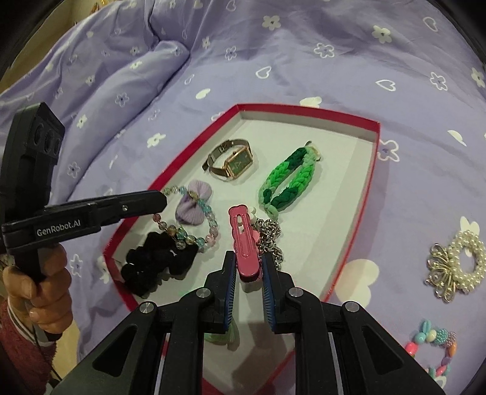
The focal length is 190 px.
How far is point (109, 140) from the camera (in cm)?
41.9
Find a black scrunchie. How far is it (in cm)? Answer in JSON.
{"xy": [155, 261], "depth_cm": 14.8}
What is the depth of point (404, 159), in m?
0.148
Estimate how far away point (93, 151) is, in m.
0.385
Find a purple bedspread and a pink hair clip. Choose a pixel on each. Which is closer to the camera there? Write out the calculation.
Purple bedspread: at (303, 61), depth ≈ 26.8 cm
Pink hair clip: at (243, 239), depth ≈ 12.6 cm
Depths: 12.6 < 26.8
Answer: pink hair clip
